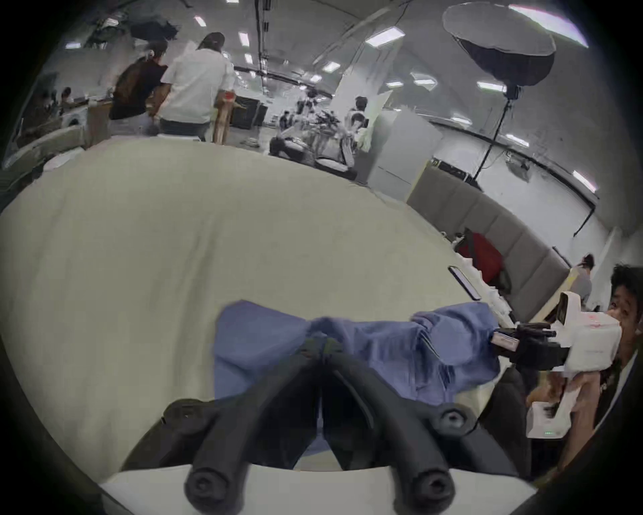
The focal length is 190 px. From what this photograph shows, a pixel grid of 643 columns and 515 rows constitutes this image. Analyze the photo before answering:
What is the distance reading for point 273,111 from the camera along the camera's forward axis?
17.369 feet

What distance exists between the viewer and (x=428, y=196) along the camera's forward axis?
1.088 metres

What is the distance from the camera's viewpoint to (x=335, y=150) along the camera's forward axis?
129.93 inches

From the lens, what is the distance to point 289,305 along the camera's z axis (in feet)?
0.697

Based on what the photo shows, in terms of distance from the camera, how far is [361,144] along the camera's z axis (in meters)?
3.097

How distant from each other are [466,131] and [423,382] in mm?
8477

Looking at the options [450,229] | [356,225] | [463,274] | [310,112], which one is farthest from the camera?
[310,112]

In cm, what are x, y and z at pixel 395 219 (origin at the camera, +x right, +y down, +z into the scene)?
(30.3, -16.0, 74.2)

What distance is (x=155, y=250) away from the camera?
0.181m

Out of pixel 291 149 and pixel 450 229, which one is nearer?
pixel 450 229

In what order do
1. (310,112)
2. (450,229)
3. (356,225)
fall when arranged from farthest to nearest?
(310,112) → (450,229) → (356,225)

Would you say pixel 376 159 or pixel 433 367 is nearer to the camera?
pixel 433 367

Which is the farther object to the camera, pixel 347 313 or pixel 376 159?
pixel 376 159

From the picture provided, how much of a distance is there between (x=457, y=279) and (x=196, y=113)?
1.587m

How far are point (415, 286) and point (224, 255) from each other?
362 mm

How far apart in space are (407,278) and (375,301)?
0.149 m

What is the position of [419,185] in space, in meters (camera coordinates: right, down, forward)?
(0.681, -0.510, 1.164)

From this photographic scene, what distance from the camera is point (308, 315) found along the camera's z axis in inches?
8.33

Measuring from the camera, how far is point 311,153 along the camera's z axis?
3.752 meters

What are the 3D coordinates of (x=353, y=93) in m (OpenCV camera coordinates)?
(0.898, -4.791, 4.143)

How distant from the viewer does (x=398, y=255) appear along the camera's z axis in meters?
0.457

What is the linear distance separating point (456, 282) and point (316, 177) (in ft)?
2.261

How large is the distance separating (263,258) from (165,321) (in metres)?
0.151
